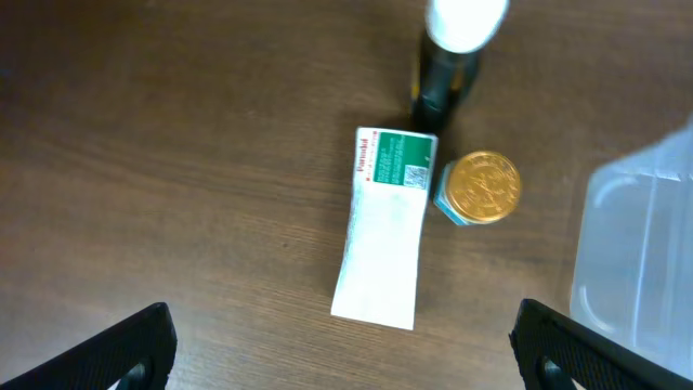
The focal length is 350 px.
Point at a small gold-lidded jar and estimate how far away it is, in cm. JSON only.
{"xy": [480, 185], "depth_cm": 19.3}
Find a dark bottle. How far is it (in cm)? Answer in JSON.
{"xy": [462, 21], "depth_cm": 14.4}
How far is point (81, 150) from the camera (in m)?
0.281
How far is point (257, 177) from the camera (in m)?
0.262
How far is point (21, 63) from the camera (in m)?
0.298
